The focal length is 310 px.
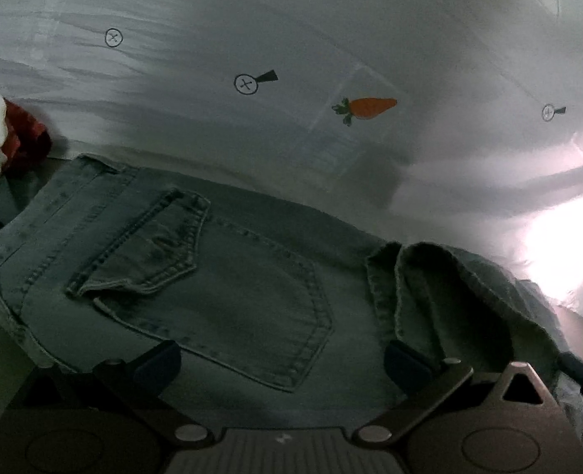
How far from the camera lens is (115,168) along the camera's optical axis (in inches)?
10.59

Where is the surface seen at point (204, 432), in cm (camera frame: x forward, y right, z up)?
(5.5, -1.9, -4.1)

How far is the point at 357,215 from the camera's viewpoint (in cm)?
43.4

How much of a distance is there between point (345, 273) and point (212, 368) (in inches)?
6.51

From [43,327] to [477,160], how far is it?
482 millimetres

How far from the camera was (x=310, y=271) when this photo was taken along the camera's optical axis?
0.280 meters

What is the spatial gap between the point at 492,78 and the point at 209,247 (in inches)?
14.35

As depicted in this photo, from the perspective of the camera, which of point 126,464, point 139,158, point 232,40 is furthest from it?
point 139,158

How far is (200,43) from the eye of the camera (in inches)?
11.73

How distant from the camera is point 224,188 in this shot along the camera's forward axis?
0.304 m

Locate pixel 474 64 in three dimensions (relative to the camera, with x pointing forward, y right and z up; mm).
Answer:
(272, 207, 203)

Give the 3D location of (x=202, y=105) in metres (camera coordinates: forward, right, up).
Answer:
(0.351, -0.108, 0.164)

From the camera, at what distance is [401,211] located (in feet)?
1.397

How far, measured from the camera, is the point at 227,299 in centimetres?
22.3

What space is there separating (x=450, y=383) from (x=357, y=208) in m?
0.367

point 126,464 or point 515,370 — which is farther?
point 515,370

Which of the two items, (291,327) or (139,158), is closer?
(291,327)

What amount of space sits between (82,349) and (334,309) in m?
0.195

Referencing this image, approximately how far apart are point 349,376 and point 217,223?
0.564 feet

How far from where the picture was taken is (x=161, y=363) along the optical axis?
0.107 meters

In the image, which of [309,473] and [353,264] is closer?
[309,473]

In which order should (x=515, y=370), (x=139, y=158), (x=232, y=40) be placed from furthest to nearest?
1. (x=139, y=158)
2. (x=232, y=40)
3. (x=515, y=370)

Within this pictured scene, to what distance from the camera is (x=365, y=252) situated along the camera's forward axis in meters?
0.322
